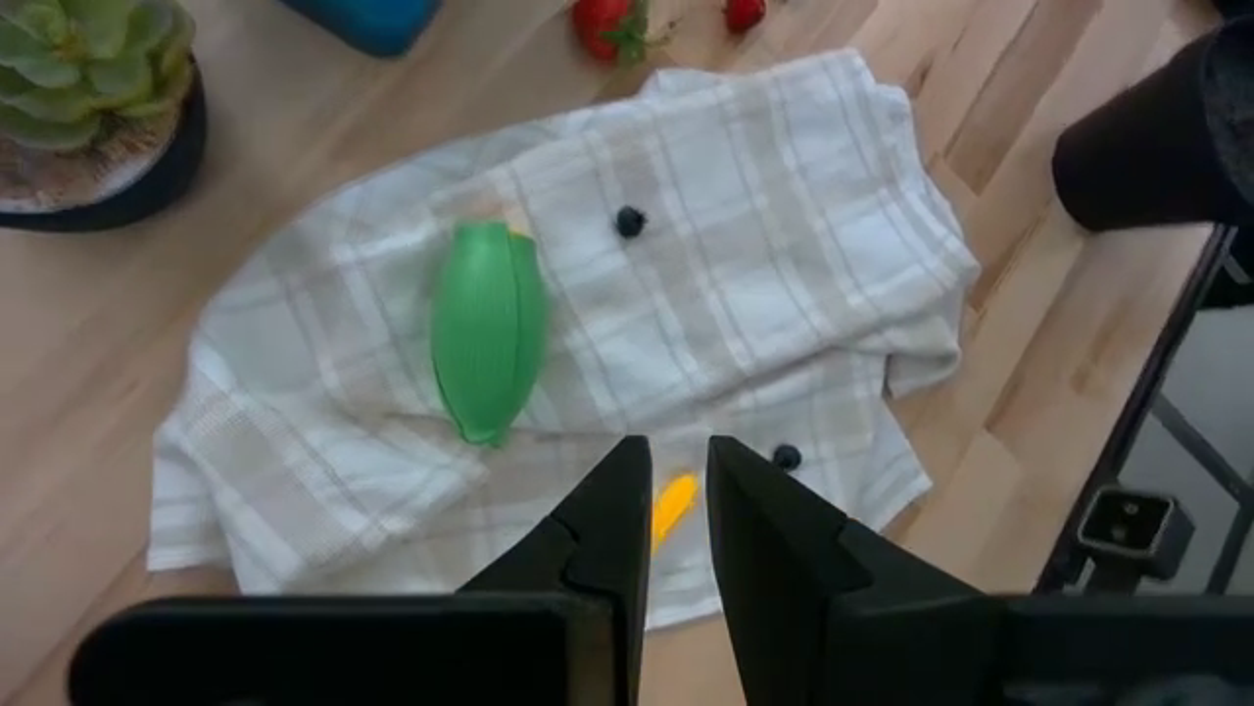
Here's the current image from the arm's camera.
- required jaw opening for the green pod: 4 cm
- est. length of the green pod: 9 cm
